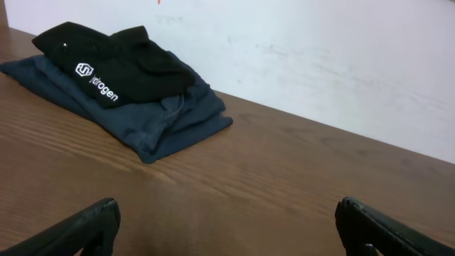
Moving straight along its axis, the tool tip reaches the level of the dark cloth at <160, 127> after 21.9cm.
Distance from the claw tips to the black garment at <124, 71> is estimated at 33.2cm.
To be in line with the dark cloth at <160, 127>, the fingertips should slide 9.6cm to the left.
